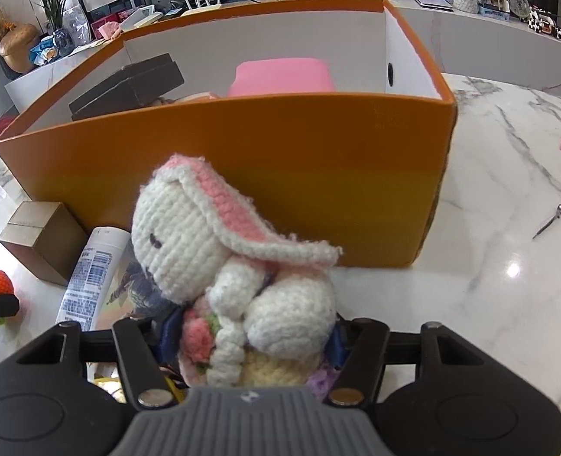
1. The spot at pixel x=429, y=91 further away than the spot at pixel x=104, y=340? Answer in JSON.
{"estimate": true}
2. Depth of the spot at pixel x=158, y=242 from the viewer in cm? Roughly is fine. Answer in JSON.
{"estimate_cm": 11}
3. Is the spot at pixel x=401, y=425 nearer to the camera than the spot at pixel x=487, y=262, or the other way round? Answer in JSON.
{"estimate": "spot at pixel x=401, y=425"}
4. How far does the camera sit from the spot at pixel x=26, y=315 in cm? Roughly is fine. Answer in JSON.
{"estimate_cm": 20}
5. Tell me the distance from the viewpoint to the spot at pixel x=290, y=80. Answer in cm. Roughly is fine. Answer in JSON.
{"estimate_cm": 21}
